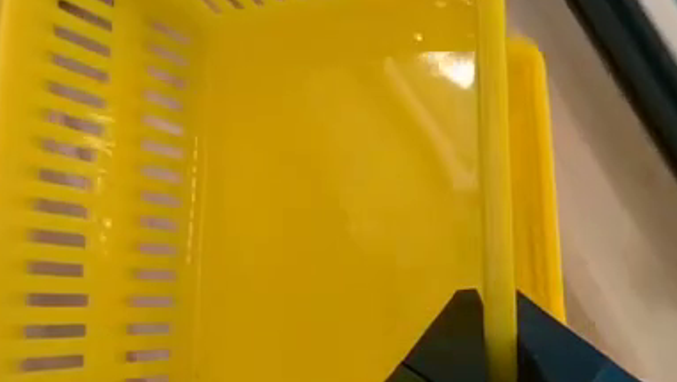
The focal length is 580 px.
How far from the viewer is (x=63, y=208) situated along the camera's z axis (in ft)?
0.518

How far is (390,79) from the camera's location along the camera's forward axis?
7.13 inches

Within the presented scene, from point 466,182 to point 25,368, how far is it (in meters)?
0.119

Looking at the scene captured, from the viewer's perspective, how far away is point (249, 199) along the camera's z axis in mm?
188

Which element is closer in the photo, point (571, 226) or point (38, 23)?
point (38, 23)

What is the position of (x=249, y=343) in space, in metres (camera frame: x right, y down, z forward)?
(-0.026, 0.046, 0.178)

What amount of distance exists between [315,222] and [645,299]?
0.154m

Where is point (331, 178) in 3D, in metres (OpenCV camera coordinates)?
(-0.001, -0.004, 0.180)

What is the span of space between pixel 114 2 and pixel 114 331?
9.3cm

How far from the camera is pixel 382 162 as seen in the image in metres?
0.176

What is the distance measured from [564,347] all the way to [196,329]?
135mm

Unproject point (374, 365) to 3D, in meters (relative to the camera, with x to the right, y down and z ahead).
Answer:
(0.010, 0.050, 0.162)

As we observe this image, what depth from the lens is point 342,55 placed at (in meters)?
0.189

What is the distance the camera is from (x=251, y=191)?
189 mm

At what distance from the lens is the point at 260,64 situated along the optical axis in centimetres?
19.8

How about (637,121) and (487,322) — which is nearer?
(487,322)

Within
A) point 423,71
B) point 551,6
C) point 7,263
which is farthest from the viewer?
point 551,6

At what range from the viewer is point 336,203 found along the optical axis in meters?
0.178

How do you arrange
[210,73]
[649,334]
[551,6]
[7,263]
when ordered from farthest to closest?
[551,6], [649,334], [210,73], [7,263]

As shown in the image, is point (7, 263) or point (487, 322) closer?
point (487, 322)

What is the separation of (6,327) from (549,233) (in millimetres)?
153

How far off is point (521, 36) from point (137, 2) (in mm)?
167

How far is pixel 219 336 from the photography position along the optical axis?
182 millimetres
